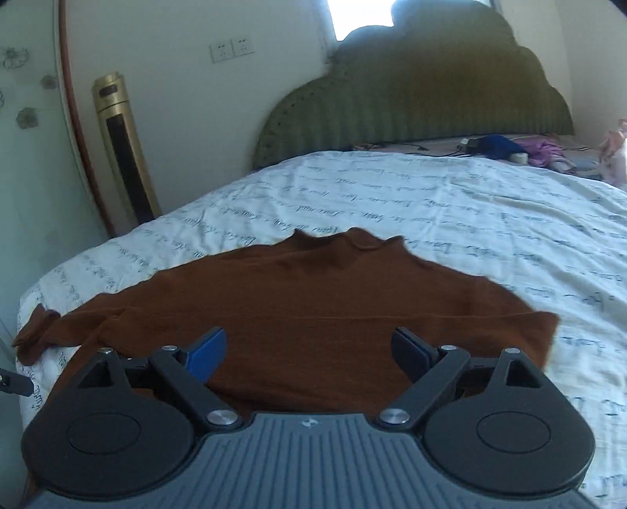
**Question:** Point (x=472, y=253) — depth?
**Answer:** Close to 317mm.

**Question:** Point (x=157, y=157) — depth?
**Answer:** Close to 1066mm.

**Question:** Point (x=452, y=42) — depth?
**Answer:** Close to 965mm.

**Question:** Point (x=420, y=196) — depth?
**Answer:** Close to 486mm.

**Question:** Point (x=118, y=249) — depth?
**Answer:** Close to 491mm.

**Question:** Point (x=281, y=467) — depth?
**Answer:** Close to 42mm.

